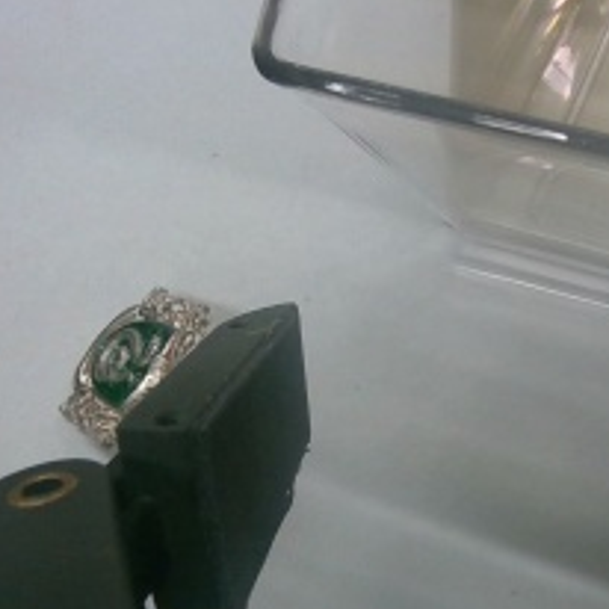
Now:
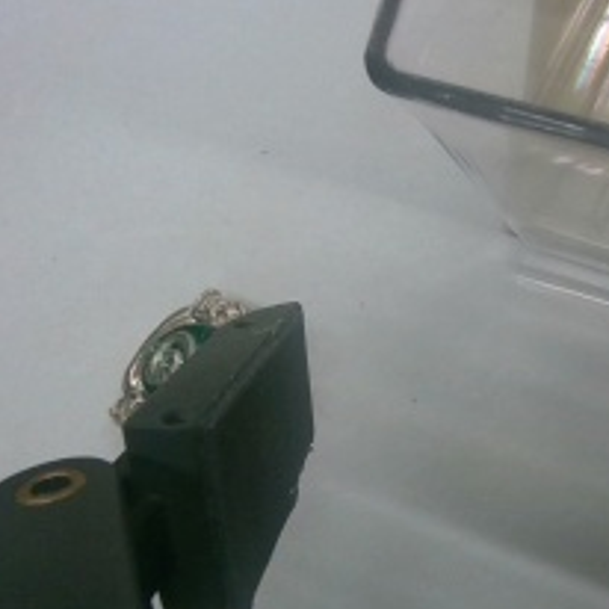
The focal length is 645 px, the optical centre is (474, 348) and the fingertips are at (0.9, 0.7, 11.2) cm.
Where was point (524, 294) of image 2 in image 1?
[467, 284]
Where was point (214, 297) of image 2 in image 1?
[161, 294]
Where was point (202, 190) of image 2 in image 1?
[152, 194]
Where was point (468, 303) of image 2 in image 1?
[410, 294]
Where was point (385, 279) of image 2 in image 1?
[331, 273]
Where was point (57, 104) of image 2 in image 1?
[11, 116]
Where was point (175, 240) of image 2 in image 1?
[126, 243]
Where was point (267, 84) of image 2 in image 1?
[216, 89]
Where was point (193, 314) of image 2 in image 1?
[141, 312]
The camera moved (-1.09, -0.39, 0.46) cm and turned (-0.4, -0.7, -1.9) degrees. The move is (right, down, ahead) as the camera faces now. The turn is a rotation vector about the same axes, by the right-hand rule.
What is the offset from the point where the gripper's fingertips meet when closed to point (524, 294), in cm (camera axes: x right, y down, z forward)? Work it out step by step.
In image 1: (467, 284)
Lens distortion: small
With the camera's turn undone = (467, 284) rotated by (0.4, 0.7, 1.9) degrees = (477, 279)
Disparity in x = 477 - 524 = -47 px
Pixels from centre = 477 - 474 = 3 px
Depth = (focal length · move right - pixels from centre · move ahead) / disparity = (645 · (-1.09) - 3 · 0.46) / (-47) = (-703.05 - 1.38) / (-47) = -704.43 / (-47) = 15.0 cm
Right of the camera = (x - centre x) · depth / focal length = (524 - 474) · 15.0 / 645 = 1.2 cm
Down from the camera = (y - centre y) · depth / focal length = (294 - 348) · 15.0 / 645 = -1.3 cm
From the fingertips = (right, down, depth) - fingertips = (1.2, -1.3, 15.0) - (0.9, 0.7, 11.2) = (0.3, -2.0, 3.8) cm
Would the fingertips close on that exact spot? no
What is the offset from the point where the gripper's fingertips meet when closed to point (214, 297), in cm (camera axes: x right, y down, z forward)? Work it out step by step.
In image 1: (161, 294)
Lens distortion: small
With the camera's turn undone = (161, 294) rotated by (0.4, 0.7, 1.9) degrees = (172, 280)
Disparity in x = 172 - 214 = -42 px
Pixels from centre = 172 - 474 = -302 px
Depth = (focal length · move right - pixels from centre · move ahead) / disparity = (645 · (-1.09) - (-302) · 0.46) / (-42) = (-703.05 - (-138.92)) / (-42) = -564.13 / (-42) = 13.4 cm
Right of the camera = (x - centre x) · depth / focal length = (214 - 474) · 13.4 / 645 = -5.4 cm
Down from the camera = (y - centre y) · depth / focal length = (297 - 348) · 13.4 / 645 = -1.1 cm
From the fingertips = (right, down, depth) - fingertips = (-5.4, -1.1, 13.4) - (0.9, 0.7, 11.2) = (-6.3, -1.8, 2.2) cm
Would the fingertips close on that exact spot? no
